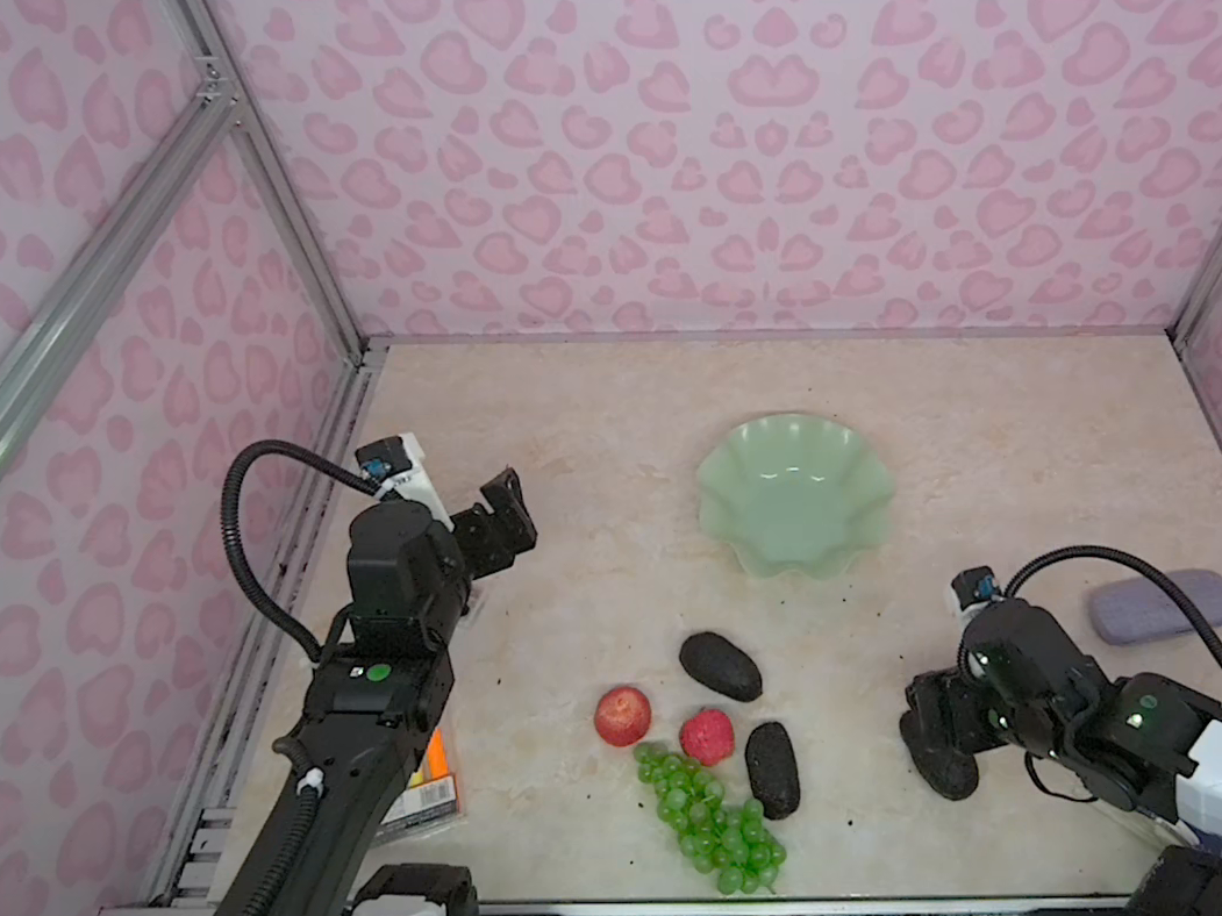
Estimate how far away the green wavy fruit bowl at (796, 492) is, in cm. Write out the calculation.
Real span ~ 22.9 cm
Edge pixels: (698, 492), (894, 492)
Apparent span = 894 - 698 = 196 px
Focal length ~ 870 px
Depth = focal length * real span / apparent span = 870 * 22.9 / 196 = 101.6 cm
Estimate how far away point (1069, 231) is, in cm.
114.2
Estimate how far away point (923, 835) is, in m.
0.817
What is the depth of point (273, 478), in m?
1.087
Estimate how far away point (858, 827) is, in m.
0.822
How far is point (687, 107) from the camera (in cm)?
100.8
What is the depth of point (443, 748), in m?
0.865
